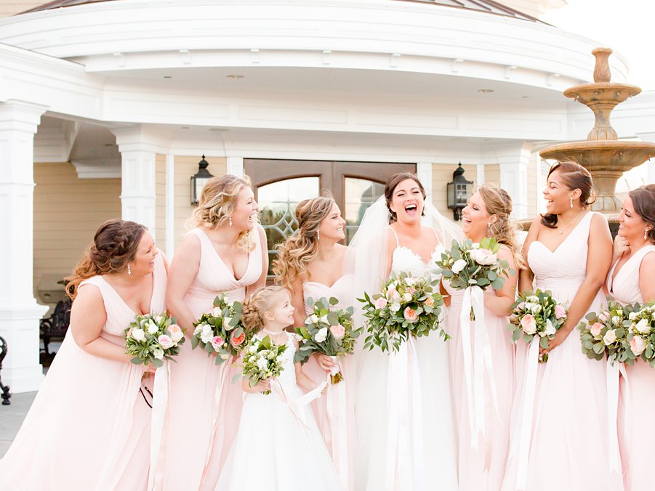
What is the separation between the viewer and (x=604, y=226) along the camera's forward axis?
15.7ft

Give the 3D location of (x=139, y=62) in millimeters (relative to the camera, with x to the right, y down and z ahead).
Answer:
(-2183, -2143, 10469)

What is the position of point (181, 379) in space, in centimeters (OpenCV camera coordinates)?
(-86, 79, 526)

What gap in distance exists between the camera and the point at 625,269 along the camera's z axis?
469 centimetres

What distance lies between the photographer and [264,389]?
16.0 ft

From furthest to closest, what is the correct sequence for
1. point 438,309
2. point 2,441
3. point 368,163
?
point 368,163
point 2,441
point 438,309

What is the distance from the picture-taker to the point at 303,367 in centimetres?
517

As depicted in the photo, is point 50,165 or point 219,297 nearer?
point 219,297

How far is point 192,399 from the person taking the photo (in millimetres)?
5238

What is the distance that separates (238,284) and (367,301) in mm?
872

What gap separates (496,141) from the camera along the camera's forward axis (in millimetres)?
13056

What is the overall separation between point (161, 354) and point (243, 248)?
795mm

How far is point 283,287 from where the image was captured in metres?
5.15

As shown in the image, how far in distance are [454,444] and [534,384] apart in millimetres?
566

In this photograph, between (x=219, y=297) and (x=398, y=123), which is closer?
(x=219, y=297)

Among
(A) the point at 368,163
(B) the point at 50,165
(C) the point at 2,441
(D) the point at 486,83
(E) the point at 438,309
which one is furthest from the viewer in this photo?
(B) the point at 50,165

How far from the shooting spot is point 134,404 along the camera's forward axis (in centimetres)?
520

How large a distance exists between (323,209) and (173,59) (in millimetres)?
5887

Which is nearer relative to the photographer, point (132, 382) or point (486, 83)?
point (132, 382)

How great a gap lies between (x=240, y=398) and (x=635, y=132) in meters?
8.36

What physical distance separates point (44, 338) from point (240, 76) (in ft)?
17.1

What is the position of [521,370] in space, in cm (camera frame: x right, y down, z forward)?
(111, 72, 495)

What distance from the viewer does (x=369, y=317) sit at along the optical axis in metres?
4.81
